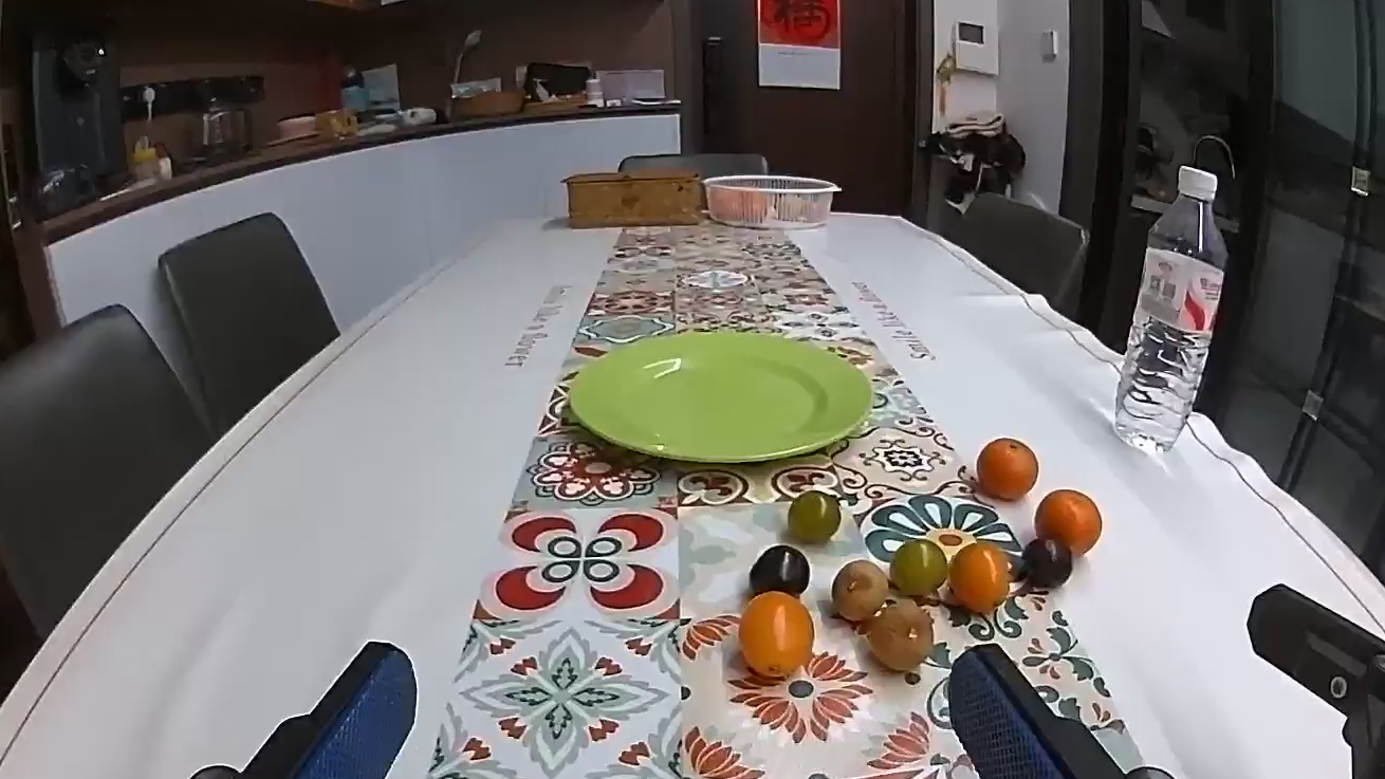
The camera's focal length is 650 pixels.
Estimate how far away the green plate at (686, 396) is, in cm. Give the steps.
True span ≈ 21.3 cm
Edge pixels: (569, 397), (871, 397)
Span in pixels = 871 - 569 = 302 px
Depth = focal length * true span / span in pixels = 650 * 21.3 / 302 = 45.8 cm
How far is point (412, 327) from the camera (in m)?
0.688
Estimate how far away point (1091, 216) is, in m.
1.698
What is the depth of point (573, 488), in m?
0.386
